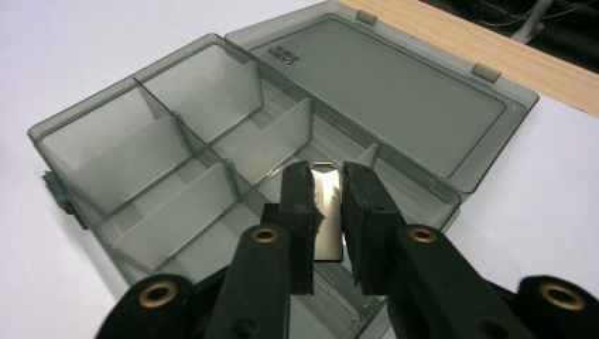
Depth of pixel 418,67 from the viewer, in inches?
9.9
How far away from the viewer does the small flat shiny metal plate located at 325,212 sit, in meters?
0.094
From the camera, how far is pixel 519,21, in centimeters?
139.8
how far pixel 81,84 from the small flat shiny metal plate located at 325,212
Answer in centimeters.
25.8
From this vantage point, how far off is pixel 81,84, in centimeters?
25.0
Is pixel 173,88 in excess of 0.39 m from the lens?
No
